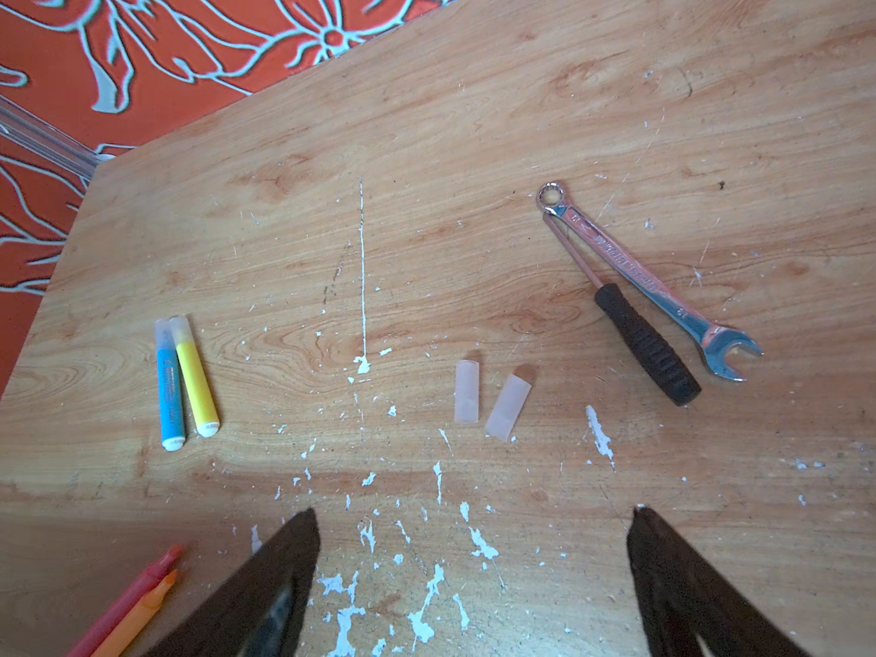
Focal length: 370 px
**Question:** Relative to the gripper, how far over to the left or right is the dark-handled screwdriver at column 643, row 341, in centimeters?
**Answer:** 9.4 cm to the right

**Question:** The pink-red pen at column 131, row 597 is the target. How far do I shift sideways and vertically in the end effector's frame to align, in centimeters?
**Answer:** 25.7 cm to the left and 21.5 cm down

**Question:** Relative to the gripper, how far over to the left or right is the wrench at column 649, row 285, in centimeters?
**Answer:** 10.8 cm to the right

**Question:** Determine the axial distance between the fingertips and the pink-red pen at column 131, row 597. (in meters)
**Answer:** 0.100 m

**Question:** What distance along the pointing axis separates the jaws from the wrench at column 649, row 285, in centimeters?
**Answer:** 14.3 cm

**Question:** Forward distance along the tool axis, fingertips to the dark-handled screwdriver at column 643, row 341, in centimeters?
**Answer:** 11.0 cm

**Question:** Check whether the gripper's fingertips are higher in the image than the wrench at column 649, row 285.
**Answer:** no

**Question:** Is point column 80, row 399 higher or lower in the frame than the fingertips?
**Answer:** higher

